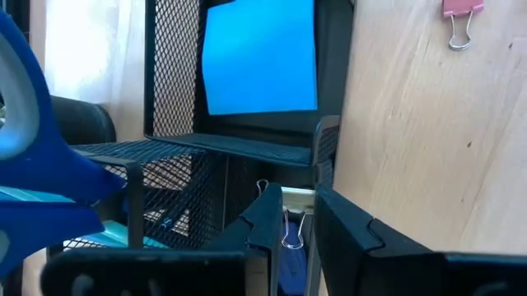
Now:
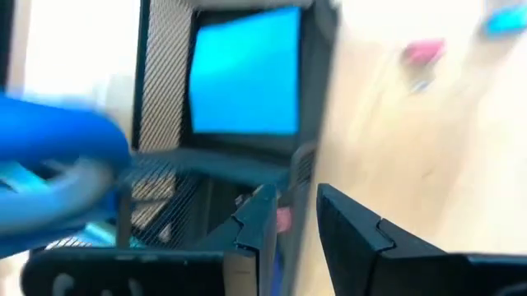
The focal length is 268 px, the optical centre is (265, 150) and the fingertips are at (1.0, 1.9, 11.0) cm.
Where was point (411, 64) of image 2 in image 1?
[448, 19]
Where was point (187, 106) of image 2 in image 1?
[200, 88]
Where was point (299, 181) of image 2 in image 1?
[321, 160]
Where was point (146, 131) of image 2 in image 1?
[159, 116]
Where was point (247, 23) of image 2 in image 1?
out of view
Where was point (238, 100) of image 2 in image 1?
[252, 78]
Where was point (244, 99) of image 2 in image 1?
[258, 76]
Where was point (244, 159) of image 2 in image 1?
[260, 140]
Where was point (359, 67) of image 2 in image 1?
[387, 29]
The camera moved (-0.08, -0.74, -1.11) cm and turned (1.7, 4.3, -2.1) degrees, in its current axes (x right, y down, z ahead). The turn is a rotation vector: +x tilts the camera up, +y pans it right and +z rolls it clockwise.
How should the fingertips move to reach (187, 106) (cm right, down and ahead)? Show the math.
In image 1: (200, 88)
Lens distortion: small
With the camera's turn undone = (200, 88) rotated by (-1.7, -4.3, 2.1) degrees = (181, 92)
Parallax in y = 92 - 106 = -14 px
Pixels from centre = 92 - 150 = -58 px
Depth = (focal length · move down - pixels from centre · move ahead) / parallax = (268 · (-0.74) - (-58) · (-1.11)) / (-14) = (-198.32 - 64.38) / (-14) = -262.7 / (-14) = 18.8 cm
Right of the camera = (x - centre x) · depth / focal length = (187 - 265) · 18.8 / 268 = -5.5 cm
Down from the camera = (y - centre y) · depth / focal length = (106 - 150) · 18.8 / 268 = -3.1 cm
From the fingertips = (right, down, depth) - fingertips = (-5.5, -3.1, 18.8) - (1.0, 1.9, 11.0) = (-6.5, -5.0, 7.8) cm
Between the fingers? no
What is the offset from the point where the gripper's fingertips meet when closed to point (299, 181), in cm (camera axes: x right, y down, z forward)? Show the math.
In image 1: (321, 160)
Lens distortion: small
With the camera's turn undone = (321, 160) rotated by (-1.7, -4.3, 2.1) degrees = (300, 169)
Parallax in y = 169 - 181 = -12 px
Pixels from centre = 169 - 150 = 19 px
Depth = (focal length · move down - pixels from centre · move ahead) / parallax = (268 · (-0.74) - 19 · (-1.11)) / (-12) = (-198.32 - (-21.09)) / (-12) = -177.23 / (-12) = 14.8 cm
Right of the camera = (x - centre x) · depth / focal length = (299 - 265) · 14.8 / 268 = 1.9 cm
Down from the camera = (y - centre y) · depth / focal length = (181 - 150) · 14.8 / 268 = 1.7 cm
From the fingertips = (right, down, depth) - fingertips = (1.9, 1.7, 14.8) - (1.0, 1.9, 11.0) = (0.9, -0.2, 3.8) cm
Between the fingers? no
